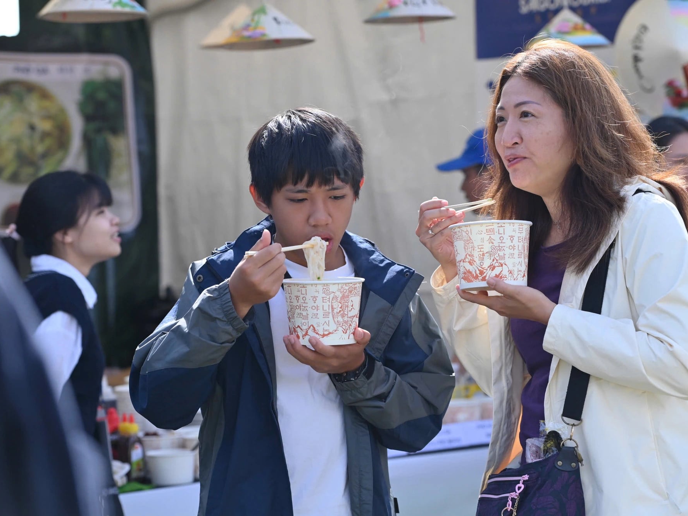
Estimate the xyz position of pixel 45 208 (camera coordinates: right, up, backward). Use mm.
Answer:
(-1310, 218, -3665)

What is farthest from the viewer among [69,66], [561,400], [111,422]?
[69,66]

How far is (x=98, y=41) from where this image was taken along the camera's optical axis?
562cm

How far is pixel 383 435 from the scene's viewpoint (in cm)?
208

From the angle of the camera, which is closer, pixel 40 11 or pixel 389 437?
pixel 389 437

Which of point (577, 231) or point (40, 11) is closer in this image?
point (577, 231)

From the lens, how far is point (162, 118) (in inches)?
231

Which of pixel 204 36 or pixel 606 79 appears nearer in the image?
pixel 606 79

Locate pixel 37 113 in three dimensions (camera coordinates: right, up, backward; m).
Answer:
(-2.02, 0.95, -5.48)

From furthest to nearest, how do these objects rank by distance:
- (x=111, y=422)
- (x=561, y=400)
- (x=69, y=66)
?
1. (x=69, y=66)
2. (x=111, y=422)
3. (x=561, y=400)

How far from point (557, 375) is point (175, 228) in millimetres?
4343

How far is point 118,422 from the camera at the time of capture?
4571mm

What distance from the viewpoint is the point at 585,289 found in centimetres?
200

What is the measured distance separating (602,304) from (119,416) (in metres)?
3.41

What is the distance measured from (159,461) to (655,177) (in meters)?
2.99

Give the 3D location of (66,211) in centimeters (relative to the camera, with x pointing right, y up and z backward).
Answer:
(-123, 21, -369)

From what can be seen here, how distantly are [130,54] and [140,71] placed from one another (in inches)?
5.1

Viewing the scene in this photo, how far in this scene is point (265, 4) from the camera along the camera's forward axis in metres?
4.45

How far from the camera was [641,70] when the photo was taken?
208 inches

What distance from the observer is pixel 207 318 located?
73.2 inches

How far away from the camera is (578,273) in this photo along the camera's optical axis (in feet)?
6.59

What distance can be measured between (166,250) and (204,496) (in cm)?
413

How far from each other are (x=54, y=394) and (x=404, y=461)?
3.51 meters
